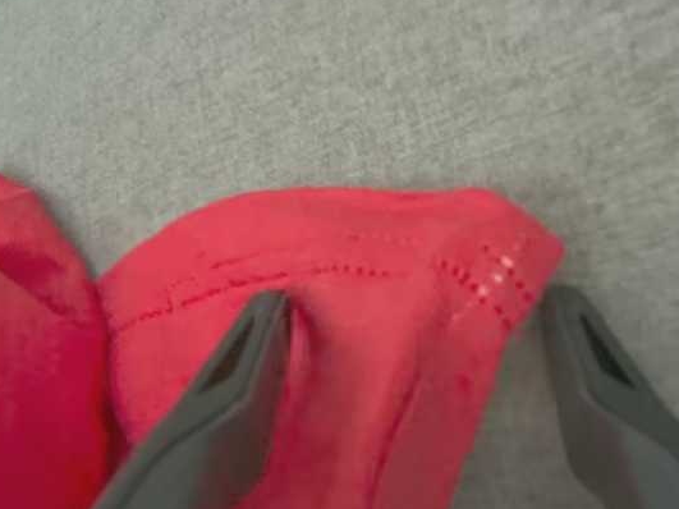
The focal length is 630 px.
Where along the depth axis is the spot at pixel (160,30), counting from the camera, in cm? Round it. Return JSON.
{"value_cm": 16}
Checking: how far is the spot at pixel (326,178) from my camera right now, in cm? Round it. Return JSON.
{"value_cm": 12}
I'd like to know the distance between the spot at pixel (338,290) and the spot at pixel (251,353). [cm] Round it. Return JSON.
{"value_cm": 2}
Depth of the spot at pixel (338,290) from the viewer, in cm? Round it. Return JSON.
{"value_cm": 11}
